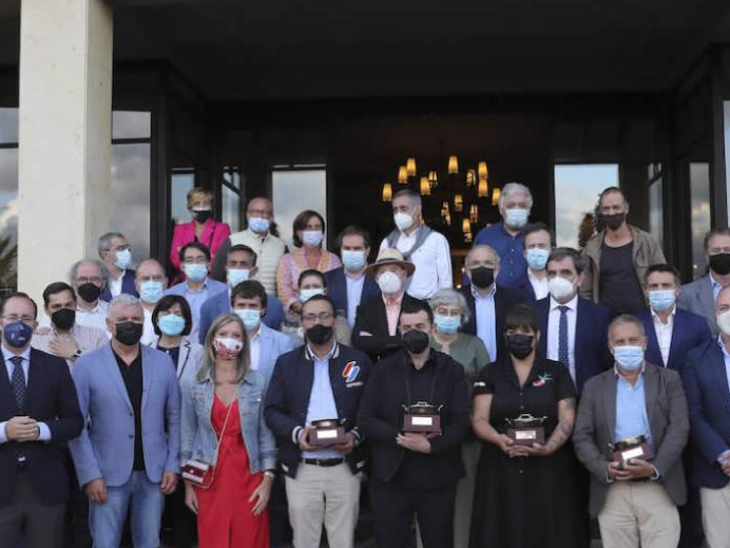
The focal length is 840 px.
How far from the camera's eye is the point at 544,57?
10.0 m

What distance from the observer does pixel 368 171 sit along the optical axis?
15.0 metres

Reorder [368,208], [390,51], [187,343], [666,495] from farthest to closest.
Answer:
[368,208]
[390,51]
[187,343]
[666,495]

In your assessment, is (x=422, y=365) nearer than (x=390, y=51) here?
Yes

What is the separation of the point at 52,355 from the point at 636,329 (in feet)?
10.6

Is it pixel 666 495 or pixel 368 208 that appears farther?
pixel 368 208

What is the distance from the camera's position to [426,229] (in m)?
6.21

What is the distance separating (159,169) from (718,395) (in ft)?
24.4

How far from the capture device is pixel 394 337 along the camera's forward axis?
210 inches

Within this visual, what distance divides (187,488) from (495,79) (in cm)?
727

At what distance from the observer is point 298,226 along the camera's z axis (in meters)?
6.46

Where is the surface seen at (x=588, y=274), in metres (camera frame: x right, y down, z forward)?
(1.54, 0.00, 5.70)

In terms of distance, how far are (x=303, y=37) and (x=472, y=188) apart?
5959mm

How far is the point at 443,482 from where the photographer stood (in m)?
4.59

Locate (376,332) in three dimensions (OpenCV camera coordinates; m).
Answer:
(0.08, 0.37, 5.40)

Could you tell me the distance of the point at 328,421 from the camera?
471 cm

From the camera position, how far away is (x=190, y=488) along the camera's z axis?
200 inches

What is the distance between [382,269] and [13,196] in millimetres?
7148

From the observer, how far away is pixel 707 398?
14.6 ft

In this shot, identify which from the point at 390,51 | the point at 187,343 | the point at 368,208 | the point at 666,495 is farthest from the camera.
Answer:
the point at 368,208

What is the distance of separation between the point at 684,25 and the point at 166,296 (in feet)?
21.2

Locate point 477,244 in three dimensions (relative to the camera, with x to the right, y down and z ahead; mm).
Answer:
(745, -193, 5537)

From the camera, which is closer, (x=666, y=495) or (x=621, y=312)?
(x=666, y=495)
